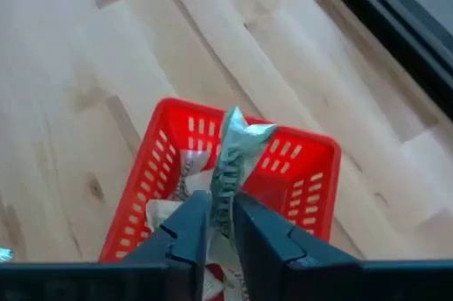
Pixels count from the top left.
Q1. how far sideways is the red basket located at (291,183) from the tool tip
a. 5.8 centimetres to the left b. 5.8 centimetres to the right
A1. b.

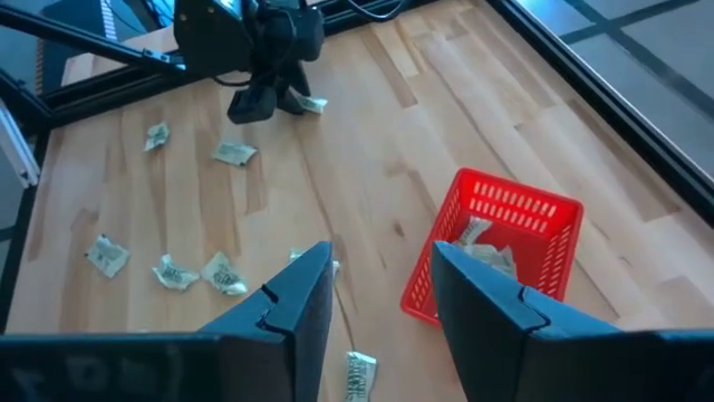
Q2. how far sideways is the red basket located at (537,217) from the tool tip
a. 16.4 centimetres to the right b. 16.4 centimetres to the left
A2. a.

